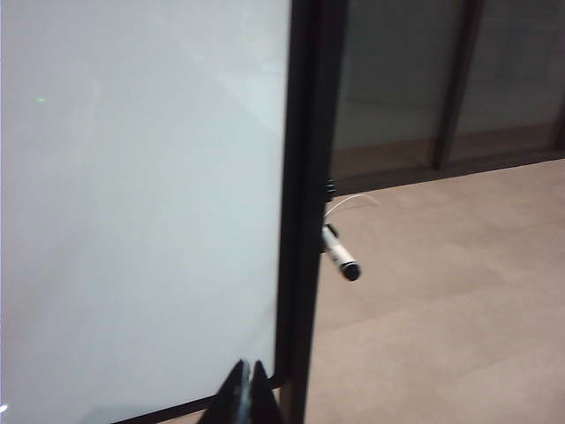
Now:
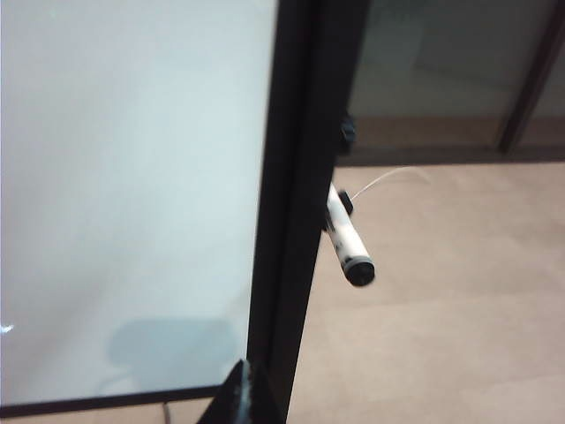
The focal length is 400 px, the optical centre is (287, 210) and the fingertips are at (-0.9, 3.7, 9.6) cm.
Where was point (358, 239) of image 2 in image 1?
[347, 251]
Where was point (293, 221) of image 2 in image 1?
[302, 248]
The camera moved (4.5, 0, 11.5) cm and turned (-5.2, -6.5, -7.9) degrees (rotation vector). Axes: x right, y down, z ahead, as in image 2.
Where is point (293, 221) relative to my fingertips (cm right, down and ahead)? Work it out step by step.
Same point in image 1: (302, 248)
Lens distortion: small
With the camera's turn undone = (302, 248) rotated by (5.2, 6.5, 7.9) degrees = (345, 217)
Disparity in x = 345 - 293 = 52 px
Pixels from centre = 345 - 287 = 58 px
Depth = (focal length × move right - pixels from centre × move ahead) / disparity = (400 × 4.5 - 58 × 11.5) / 52 = (1800 - 667) / 52 = 1133 / 52 = 21.8 cm
Right of the camera = (x - centre x) × depth / focal length = (293 - 287) × 21.8 / 400 = 0.3 cm
Down from the camera = (y - centre y) × depth / focal length = (221 - 210) × 21.8 / 400 = 0.6 cm
From the fingertips = (right, down, depth) - fingertips = (0.3, 0.6, 21.8) - (-0.9, 3.7, 9.6) = (1.2, -3.1, 12.2) cm
Would the fingertips close on that exact spot? no
